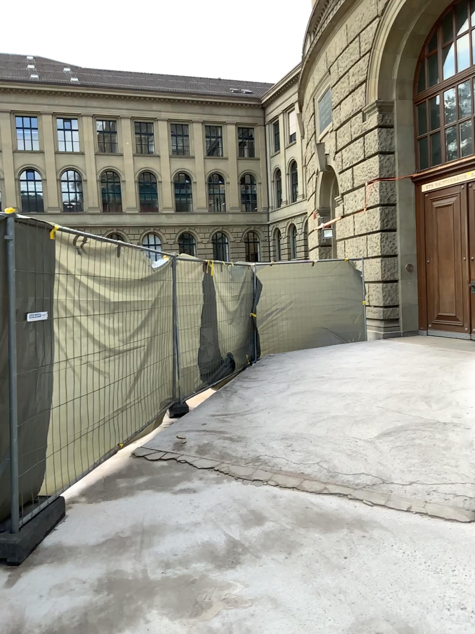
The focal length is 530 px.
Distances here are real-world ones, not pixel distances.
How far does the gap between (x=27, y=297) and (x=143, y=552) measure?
1651 mm

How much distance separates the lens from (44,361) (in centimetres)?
333

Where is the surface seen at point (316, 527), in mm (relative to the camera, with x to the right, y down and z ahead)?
(494, 1340, 3328)

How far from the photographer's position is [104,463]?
4.65 meters

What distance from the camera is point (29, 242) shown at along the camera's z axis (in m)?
3.16

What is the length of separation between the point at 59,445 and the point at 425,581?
246cm

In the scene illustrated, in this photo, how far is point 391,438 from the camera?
482 centimetres

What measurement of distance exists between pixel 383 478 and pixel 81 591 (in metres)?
2.34

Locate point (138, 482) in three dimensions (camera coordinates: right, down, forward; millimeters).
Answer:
(-787, 1320, 4148)

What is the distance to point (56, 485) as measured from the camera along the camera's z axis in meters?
3.62

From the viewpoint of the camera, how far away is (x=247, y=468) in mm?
4352

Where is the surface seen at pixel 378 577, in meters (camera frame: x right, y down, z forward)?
(0.73, 1.36, 2.73)

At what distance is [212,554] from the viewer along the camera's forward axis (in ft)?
9.88

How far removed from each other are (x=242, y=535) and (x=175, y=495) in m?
0.80

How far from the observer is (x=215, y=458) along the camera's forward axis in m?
4.61

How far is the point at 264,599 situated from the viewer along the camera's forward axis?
8.41ft
